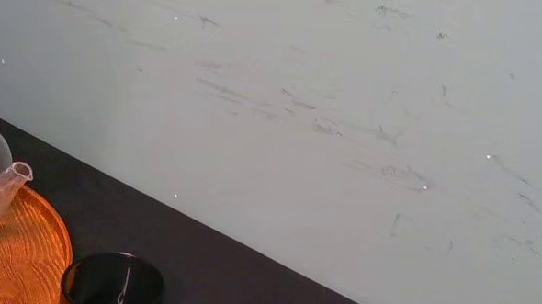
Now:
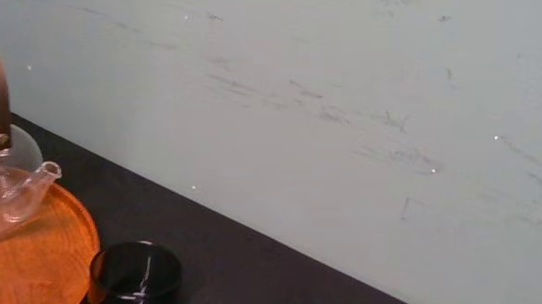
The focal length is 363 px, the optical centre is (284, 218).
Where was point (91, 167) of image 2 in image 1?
[66, 170]
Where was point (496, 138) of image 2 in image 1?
[488, 157]
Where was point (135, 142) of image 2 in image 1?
[115, 146]
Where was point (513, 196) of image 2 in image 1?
[503, 216]
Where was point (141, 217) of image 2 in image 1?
[118, 225]
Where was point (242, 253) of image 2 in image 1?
[225, 267]
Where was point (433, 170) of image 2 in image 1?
[424, 187]
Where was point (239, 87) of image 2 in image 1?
[228, 94]
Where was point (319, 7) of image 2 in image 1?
[315, 17]
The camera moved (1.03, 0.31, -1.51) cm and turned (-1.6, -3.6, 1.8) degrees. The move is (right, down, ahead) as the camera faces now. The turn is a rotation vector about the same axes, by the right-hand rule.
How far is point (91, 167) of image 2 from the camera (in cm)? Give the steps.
Same point in image 1: (66, 170)
Lens distortion: small
Corrected for the turn = (66, 170) rotated by (1.6, 3.6, -1.8) degrees = (94, 168)
Disparity in x = 94 - 91 = 3 px, too small to triangulate
Depth ≈ 48.2 cm
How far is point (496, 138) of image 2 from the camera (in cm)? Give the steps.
Same point in image 1: (488, 157)
Lens distortion: small
Corrected for the turn = (488, 157) rotated by (1.6, 3.6, -1.8) degrees = (518, 137)
Disparity in x = 518 - 496 = 22 px
Pixels from centre = 518 - 284 = 234 px
Depth = (focal length · move right - pixels from centre · move ahead) / disparity = (363 · 1.03 - 234 · (-1.51)) / 22 = (373.89 - (-353.34)) / 22 = 727.23 / 22 = 33.1 cm
